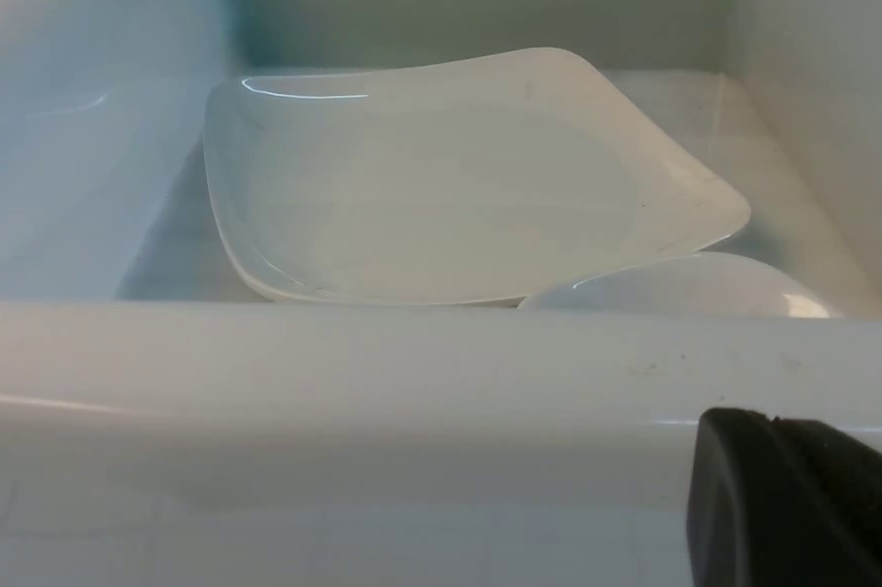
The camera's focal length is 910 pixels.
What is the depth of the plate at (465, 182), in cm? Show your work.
Real size ≈ 24.8 cm
Opposite edges: (213, 207), (695, 159)
Size in the image = √((695 - 213)² + (207 - 159)²) = 484 px
Distance from the camera = focal length × real size / size in the image = 910 × 24.8 / 484 = 46.6 cm
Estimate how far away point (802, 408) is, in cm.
13.3
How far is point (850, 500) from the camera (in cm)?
9.2
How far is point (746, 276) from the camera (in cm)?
34.4
